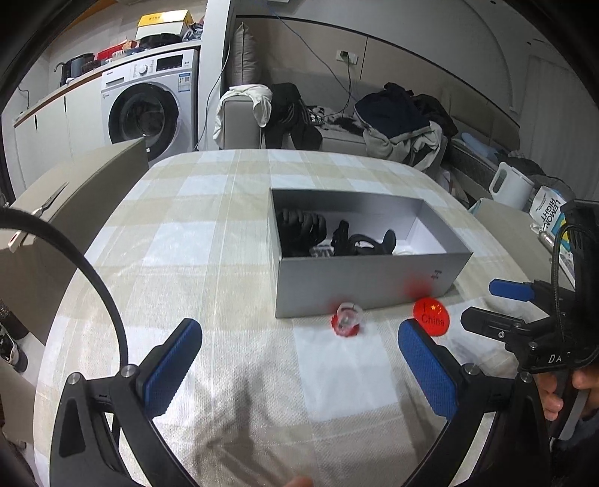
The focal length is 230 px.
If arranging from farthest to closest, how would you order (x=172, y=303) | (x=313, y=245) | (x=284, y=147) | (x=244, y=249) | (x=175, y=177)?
(x=284, y=147) > (x=175, y=177) > (x=244, y=249) > (x=313, y=245) > (x=172, y=303)

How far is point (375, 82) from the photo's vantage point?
1421 mm

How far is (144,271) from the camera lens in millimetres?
191

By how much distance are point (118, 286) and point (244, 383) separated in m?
0.154

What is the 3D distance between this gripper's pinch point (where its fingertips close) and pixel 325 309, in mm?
54

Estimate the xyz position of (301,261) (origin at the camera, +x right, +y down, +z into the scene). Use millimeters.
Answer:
(1, 3, 138)

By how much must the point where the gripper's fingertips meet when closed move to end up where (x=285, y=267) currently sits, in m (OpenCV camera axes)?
(-0.008, -0.028, 0.009)

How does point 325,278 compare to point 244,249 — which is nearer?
point 325,278

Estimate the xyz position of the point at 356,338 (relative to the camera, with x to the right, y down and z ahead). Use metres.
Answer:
(0.045, 0.066, 0.171)

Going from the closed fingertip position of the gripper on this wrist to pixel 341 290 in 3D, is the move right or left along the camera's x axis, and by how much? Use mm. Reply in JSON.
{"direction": "right", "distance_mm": 31}

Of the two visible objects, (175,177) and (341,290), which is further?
(175,177)

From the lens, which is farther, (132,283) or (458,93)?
(458,93)

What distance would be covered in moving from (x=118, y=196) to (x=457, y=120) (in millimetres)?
2524

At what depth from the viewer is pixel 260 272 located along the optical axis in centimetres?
21.3

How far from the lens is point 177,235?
0.237 meters

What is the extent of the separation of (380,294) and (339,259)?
0.205 ft

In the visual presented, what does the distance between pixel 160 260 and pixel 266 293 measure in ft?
0.387

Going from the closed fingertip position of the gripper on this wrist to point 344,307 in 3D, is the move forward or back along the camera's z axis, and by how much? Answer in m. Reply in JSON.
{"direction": "forward", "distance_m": 0.043}

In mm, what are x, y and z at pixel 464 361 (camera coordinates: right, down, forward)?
(151, 97, 155)

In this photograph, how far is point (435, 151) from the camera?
3.629ft

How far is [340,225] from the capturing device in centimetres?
23.8

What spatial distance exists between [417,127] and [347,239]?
49.74 inches

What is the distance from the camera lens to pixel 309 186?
1.188ft

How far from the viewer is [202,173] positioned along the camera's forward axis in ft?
1.208

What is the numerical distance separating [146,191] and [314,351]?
1.140ft

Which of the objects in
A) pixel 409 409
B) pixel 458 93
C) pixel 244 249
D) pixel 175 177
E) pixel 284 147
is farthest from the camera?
pixel 458 93

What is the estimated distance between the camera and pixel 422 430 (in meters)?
0.112
